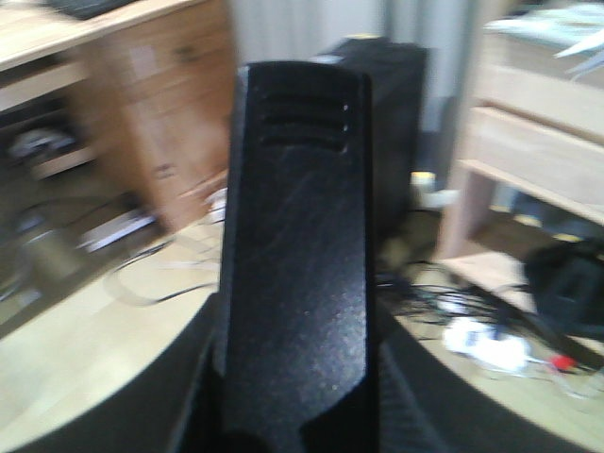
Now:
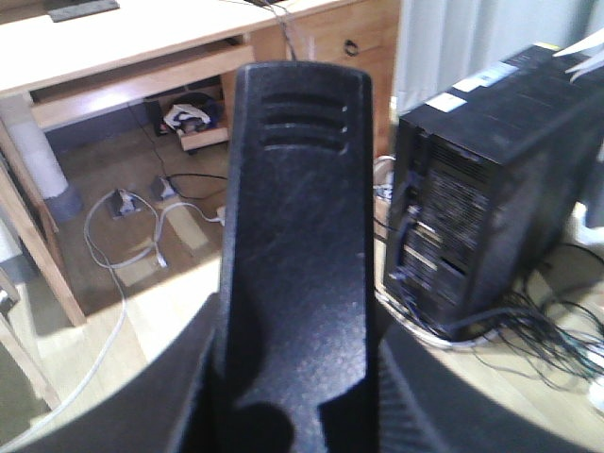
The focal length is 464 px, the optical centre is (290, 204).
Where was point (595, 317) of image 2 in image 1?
[444, 270]
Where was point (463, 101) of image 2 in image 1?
hidden
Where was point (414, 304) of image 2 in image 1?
hidden
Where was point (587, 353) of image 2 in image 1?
[439, 303]
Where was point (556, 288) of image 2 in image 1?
[410, 251]
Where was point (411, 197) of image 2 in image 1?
hidden
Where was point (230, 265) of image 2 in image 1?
moved
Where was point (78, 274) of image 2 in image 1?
out of view
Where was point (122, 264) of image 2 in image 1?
out of view
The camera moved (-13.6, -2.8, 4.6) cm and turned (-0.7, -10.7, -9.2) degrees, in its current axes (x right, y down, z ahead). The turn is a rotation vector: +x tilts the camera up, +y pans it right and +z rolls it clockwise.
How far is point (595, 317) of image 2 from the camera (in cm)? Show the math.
Match in image 1: (444, 270)
Lens distortion: small
Corrected for the turn = (444, 270) rotated by (0.7, 10.7, 9.2) degrees = (533, 302)
Parallax in x = 533 - 595 = -62 px
Pixels from centre = 533 - 290 = 243 px
Depth = (focal length * move right - pixels from centre * move ahead) / parallax = (464 * (-13.6) - 243 * 4.6) / (-62) = (-6310.4 - 1117.8) / (-62) = -7428.2 / (-62) = 119.8 cm
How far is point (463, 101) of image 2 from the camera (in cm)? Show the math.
Match in image 1: hidden, so can't triangulate
Depth by eye ≈ 103.0 cm
